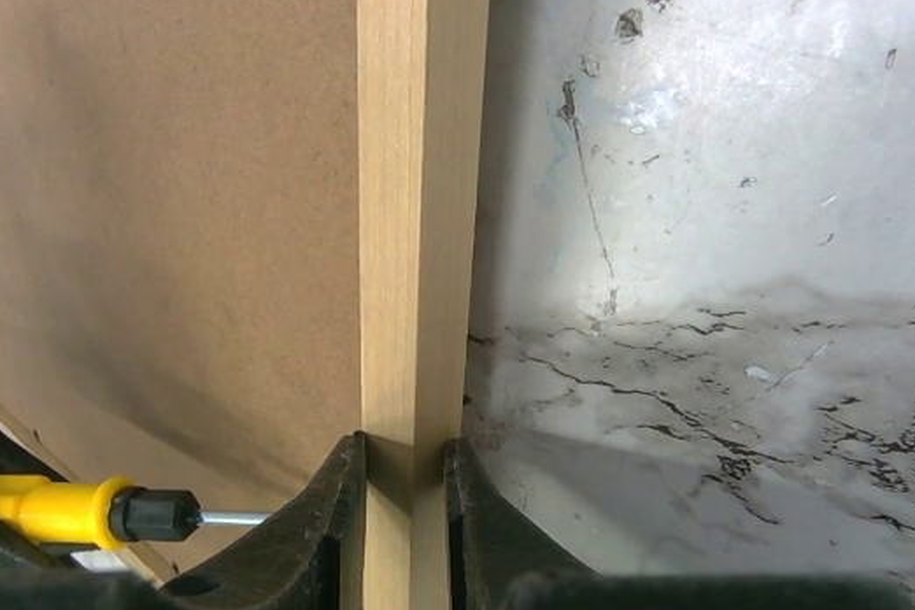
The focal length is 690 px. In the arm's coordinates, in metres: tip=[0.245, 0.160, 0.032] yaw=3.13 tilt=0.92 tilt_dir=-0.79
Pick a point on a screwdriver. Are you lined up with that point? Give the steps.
Screwdriver: pixel (109, 514)
Where the gripper would land if lowered straight down: (470, 428)
Offset right in the image ~ -0.070 m
Offset up in the image ~ -0.023 m
Image right, in the arm's axes = (cos(yaw), sin(yaw)) = (cos(3.13), sin(3.13)) = (-1.000, 0.012)
Image up, in the arm's axes = (-sin(yaw), cos(yaw)) = (-0.012, -1.000)
Move = offset right * image right + offset up * image up = -0.070 * (-1.000, 0.012) + (-0.023) * (-0.012, -1.000) = (0.070, 0.022) m
Goal = tip + move = (0.245, 0.160) + (0.070, 0.022) = (0.315, 0.182) m
Distance to move = sqrt(0.070**2 + 0.022**2) = 0.073 m
Lined up (within 0.02 m)? 0.073 >= 0.02, so no
